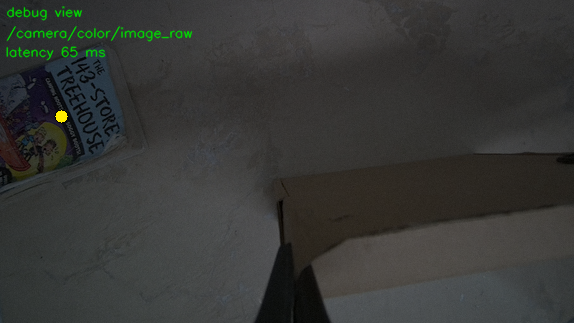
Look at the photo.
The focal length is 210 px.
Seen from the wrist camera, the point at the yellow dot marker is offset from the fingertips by 25.3 centimetres to the left.
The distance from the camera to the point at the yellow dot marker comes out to 23.7 centimetres.
